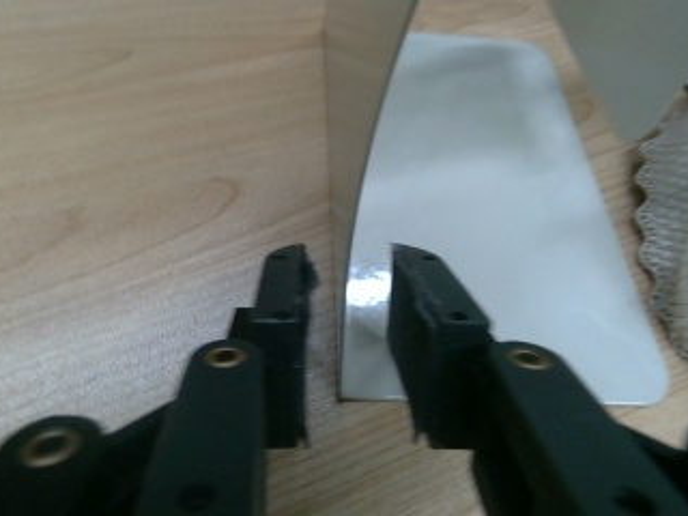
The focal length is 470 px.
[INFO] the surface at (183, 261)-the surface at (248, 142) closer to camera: The surface at (183, 261)
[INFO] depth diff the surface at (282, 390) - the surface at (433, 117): -8 cm
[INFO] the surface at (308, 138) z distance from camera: 14 cm
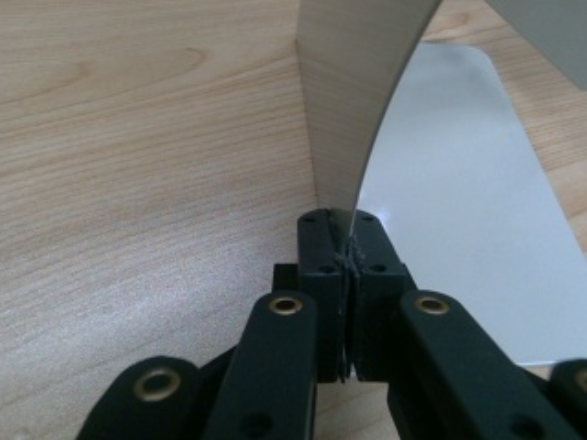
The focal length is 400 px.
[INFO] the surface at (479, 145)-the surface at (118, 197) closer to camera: The surface at (118, 197)
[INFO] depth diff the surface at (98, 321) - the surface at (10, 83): -4 cm
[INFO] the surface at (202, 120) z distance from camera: 14 cm
